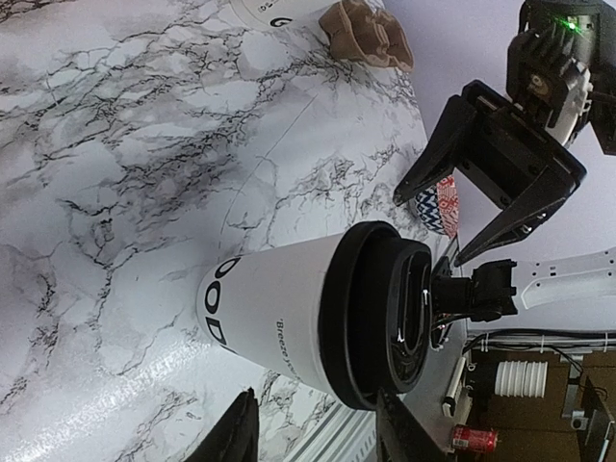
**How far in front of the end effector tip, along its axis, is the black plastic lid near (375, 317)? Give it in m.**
about 0.029 meters

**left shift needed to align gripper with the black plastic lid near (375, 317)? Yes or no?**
no

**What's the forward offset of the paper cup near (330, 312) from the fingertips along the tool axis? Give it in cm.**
about 3.1 centimeters

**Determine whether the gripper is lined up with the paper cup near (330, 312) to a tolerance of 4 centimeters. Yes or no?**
yes

